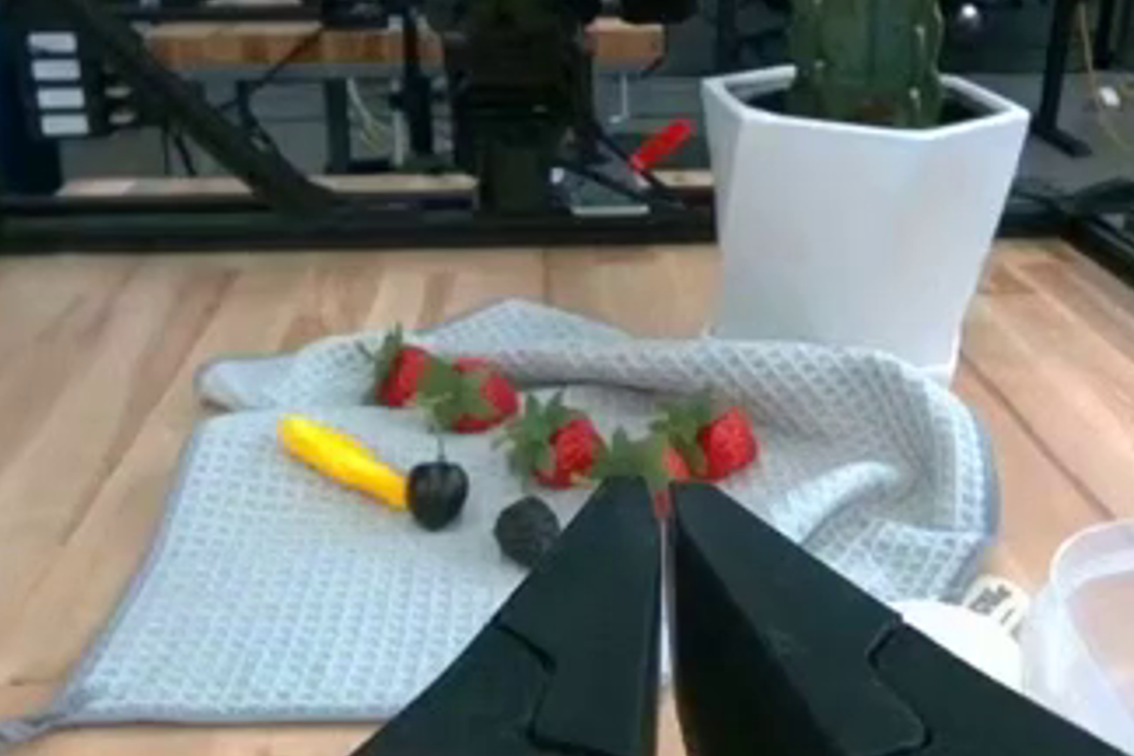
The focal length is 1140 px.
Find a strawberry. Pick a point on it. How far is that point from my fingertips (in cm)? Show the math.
Where the fingertips would meet: at (687, 527), depth ≈ 10.9 cm
Strawberry: at (551, 439), depth ≈ 45.5 cm
Ahead = object depth - fingertip depth = 45.5 - 10.9 = 34.6 cm
Right of the fingertips ≈ -2.1 cm
Down from the fingertips ≈ 2.3 cm
Distance = sqrt(ahead^2 + right^2 + down^2) = sqrt(34.6^2 + (-2.1)^2 + 2.3^2) = 34.7 cm
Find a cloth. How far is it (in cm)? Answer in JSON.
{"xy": [309, 603], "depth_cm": 38.8}
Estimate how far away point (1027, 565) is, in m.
0.411
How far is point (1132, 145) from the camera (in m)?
4.292
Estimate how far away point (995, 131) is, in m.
0.470
